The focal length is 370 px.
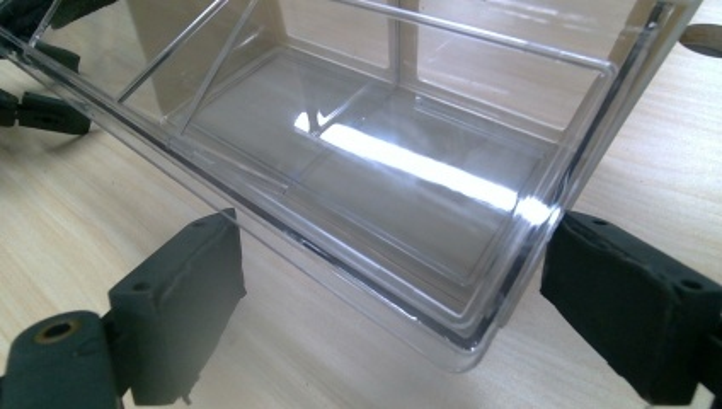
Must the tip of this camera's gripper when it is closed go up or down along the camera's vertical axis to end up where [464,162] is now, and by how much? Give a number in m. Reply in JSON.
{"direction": "up", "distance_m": 0.031}

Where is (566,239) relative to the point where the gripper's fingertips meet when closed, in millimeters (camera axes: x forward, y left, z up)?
(-28, -38, -2)

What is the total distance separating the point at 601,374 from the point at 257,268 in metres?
0.166

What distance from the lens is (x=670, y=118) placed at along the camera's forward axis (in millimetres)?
236

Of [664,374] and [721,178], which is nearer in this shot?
[664,374]

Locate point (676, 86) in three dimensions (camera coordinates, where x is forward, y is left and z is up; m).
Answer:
(0.254, -0.219, 0.081)

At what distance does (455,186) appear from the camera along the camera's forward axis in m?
0.213

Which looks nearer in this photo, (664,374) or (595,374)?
(664,374)

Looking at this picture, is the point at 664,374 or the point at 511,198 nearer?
the point at 664,374

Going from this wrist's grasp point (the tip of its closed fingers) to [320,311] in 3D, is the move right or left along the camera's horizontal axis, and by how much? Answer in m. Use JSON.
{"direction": "left", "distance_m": 0.028}

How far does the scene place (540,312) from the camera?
0.170m

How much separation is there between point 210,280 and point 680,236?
223 mm

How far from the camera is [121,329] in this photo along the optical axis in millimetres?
63

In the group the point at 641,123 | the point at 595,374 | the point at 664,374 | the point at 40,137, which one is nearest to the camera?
the point at 664,374

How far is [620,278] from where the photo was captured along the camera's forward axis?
0.072 metres

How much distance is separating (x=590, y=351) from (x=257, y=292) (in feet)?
0.510

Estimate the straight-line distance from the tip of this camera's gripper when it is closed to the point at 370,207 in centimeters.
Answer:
9.9

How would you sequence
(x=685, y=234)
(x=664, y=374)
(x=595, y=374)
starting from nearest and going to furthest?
(x=664, y=374)
(x=595, y=374)
(x=685, y=234)

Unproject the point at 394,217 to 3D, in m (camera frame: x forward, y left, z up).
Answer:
(0.206, -0.019, -0.007)

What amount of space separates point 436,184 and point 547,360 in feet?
0.339

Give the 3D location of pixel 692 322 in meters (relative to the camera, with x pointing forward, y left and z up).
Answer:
(0.062, -0.056, -0.020)

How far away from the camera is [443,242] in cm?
19.3

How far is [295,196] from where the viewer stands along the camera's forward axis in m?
0.222

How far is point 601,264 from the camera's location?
0.249 ft

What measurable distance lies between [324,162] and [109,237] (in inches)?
5.35

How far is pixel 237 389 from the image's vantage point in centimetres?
16.2

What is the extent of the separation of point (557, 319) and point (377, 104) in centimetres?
17.3
